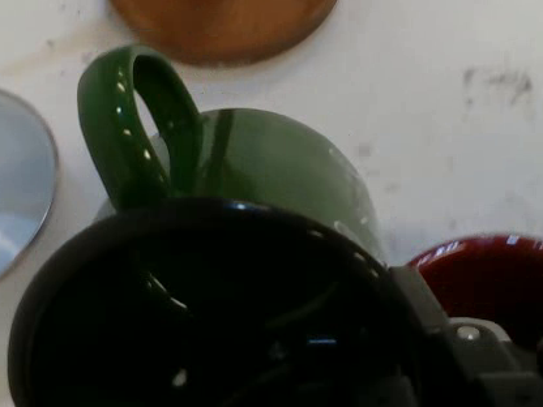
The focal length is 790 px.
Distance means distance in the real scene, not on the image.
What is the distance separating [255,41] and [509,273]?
0.20 metres

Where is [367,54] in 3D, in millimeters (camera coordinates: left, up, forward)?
(-54, 85, 445)

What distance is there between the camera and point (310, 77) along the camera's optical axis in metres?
0.44

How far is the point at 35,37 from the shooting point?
487 millimetres

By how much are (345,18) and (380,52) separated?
3.2 centimetres

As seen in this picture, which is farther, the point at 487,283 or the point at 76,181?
the point at 76,181

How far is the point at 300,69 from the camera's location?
0.45 meters

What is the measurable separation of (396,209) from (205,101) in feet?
0.41

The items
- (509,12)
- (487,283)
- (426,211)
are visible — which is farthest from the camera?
(509,12)

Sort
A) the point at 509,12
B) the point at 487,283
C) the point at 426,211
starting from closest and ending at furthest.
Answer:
the point at 487,283 < the point at 426,211 < the point at 509,12

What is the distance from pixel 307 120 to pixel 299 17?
63 mm

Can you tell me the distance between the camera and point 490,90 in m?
0.42

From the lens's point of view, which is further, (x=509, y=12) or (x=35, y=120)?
(x=509, y=12)

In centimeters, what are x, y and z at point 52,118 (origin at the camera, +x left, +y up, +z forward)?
(12.8, 5.0, 45.8)

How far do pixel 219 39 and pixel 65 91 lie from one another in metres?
0.10

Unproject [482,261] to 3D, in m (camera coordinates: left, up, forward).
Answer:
(-0.081, -0.022, 0.311)

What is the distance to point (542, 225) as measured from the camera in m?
0.39

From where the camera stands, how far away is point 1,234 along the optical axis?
0.41 metres

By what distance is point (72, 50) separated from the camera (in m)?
0.48

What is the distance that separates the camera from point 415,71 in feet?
1.43

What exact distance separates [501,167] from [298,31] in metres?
0.14

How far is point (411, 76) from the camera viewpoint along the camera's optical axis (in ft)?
1.43

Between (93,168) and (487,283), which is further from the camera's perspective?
(93,168)
